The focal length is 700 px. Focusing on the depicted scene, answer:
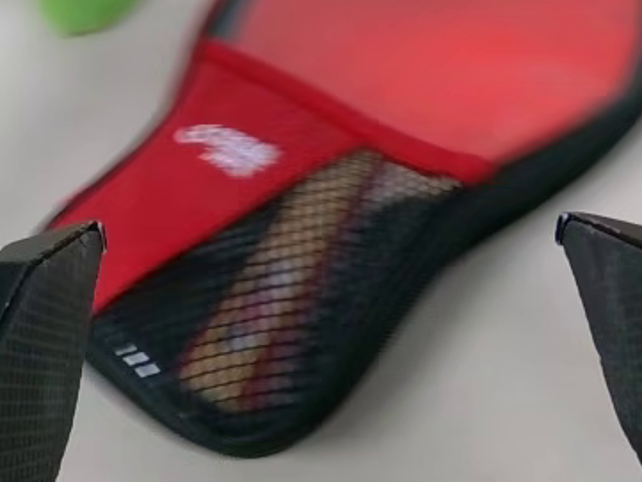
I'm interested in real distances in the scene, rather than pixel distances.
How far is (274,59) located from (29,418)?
22.1 cm

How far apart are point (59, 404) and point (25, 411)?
1.2cm

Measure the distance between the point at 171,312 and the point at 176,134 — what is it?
0.070 metres

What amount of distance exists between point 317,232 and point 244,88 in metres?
0.070

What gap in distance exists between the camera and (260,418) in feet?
0.698

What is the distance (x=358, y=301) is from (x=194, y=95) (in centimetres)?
10.5

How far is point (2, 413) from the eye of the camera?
0.219 ft

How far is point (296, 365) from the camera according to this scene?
217 mm

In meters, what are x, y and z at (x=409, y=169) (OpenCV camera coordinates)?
(0.029, -0.024, 0.237)

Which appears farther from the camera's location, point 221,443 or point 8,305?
point 221,443

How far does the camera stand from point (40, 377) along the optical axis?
0.077 metres

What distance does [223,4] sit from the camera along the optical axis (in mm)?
290

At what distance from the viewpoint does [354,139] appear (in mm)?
245

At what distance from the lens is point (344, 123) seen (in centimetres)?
24.9

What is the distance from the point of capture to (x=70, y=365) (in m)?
0.089

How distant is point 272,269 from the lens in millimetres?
230

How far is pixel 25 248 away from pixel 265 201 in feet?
0.519

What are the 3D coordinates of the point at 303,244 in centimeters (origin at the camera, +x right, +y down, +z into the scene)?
(-0.6, 0.1, 23.2)

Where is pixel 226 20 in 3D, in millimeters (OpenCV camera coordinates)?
(-40, -93, 286)

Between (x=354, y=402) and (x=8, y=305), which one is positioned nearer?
(x=8, y=305)

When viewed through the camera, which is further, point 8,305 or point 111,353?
point 111,353
